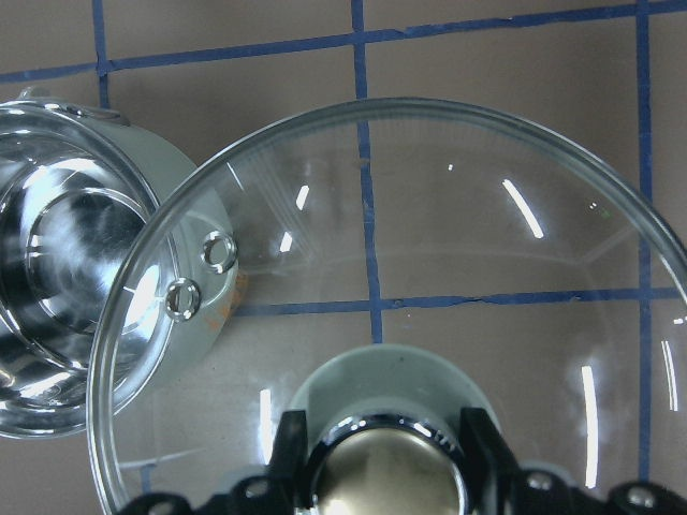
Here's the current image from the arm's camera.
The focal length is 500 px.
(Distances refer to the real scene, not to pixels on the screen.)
Could you work out the distance between the spot at pixel x=253, y=77 and the spot at pixel x=125, y=396? 28.6 centimetres.
Could you work out the distance between the spot at pixel x=19, y=29 and the spot at pixel x=329, y=229? 35.3 centimetres.
Could you work out the distance between the spot at pixel x=404, y=208 and the spot at pixel x=435, y=336? 11.9 centimetres.
Distance from camera to the spot at pixel x=404, y=208 minus distance to the spot at pixel x=125, y=396: what is it? 7.8 centimetres.
The spot at pixel x=230, y=90 closer than 80 centimetres to the lens? Yes.
distance camera the spot at pixel x=435, y=336 45.0 centimetres.
Estimate the camera's range to the spot at pixel x=253, y=77. 44.6 centimetres.
Is the camera more than 20 centimetres away from the spot at pixel x=329, y=229? Yes.
